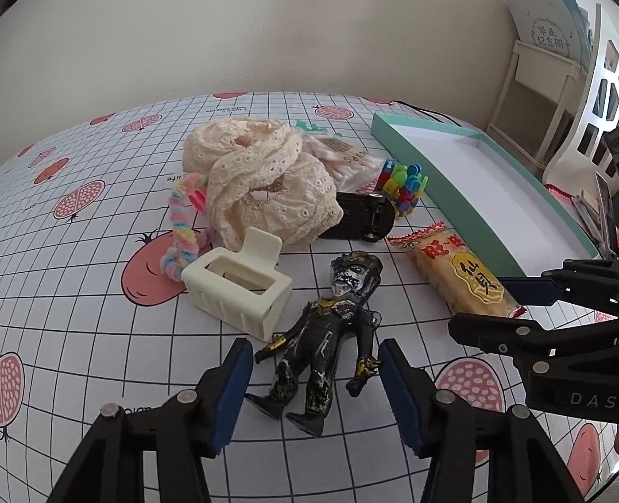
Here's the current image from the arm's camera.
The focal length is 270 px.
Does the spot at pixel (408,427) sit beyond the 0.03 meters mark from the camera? yes
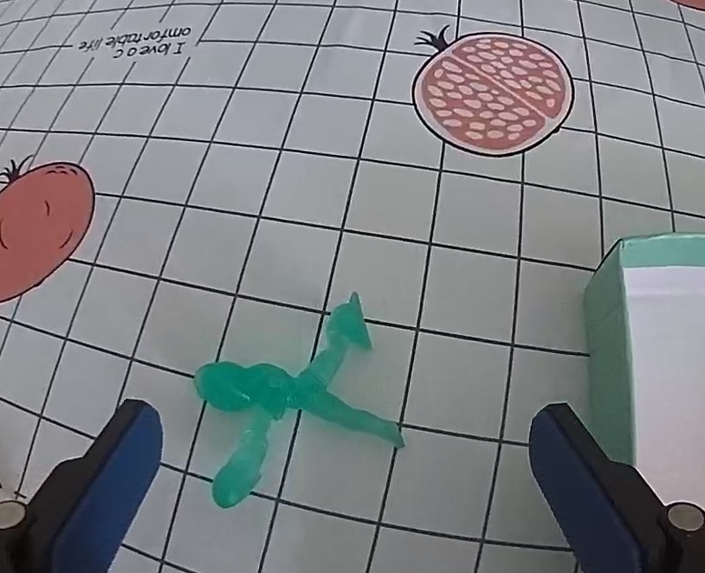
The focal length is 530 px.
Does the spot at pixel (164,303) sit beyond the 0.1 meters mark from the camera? yes
